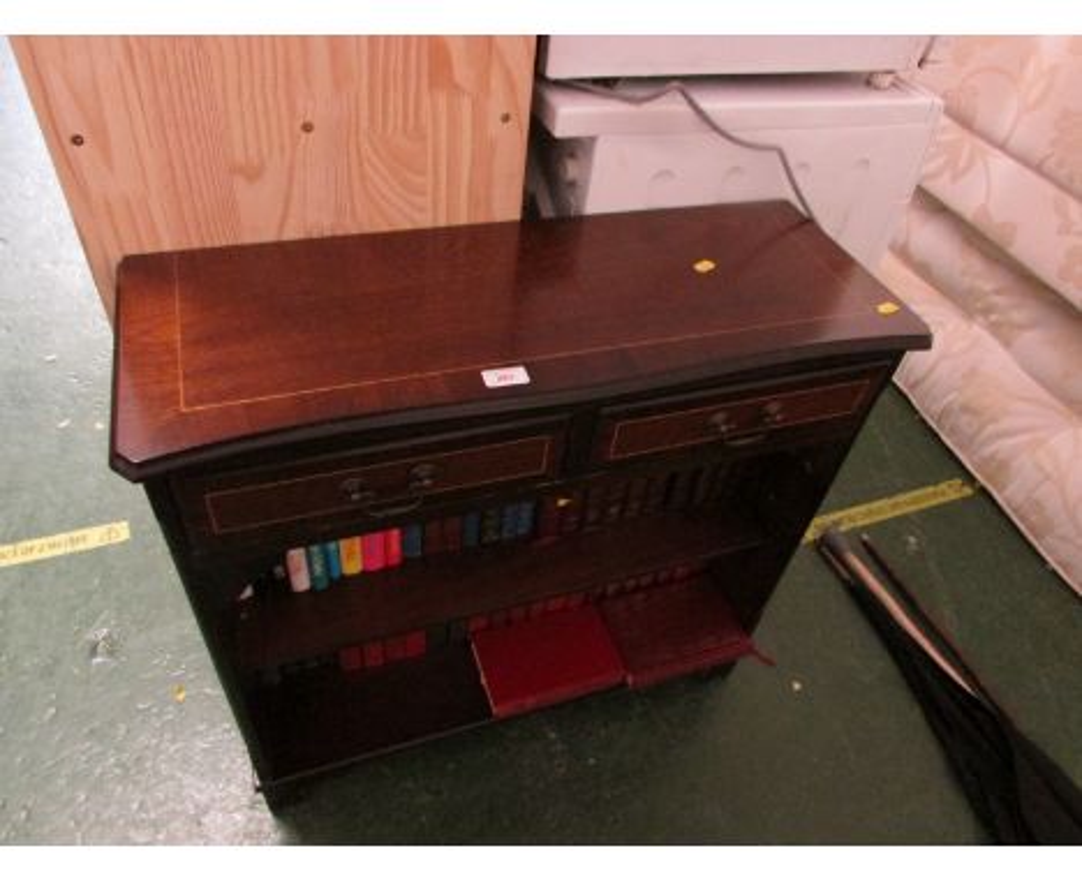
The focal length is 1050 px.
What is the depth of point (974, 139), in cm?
178.0
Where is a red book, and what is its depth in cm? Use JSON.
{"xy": [546, 659], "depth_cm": 135.2}
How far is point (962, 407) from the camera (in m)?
1.805
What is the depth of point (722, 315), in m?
1.040
